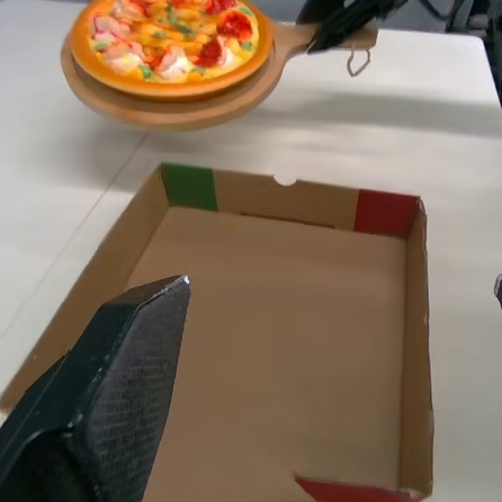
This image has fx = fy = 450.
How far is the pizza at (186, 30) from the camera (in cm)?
36.4
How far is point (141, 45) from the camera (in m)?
0.350
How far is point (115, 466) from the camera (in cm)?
6.3
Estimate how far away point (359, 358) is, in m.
0.297
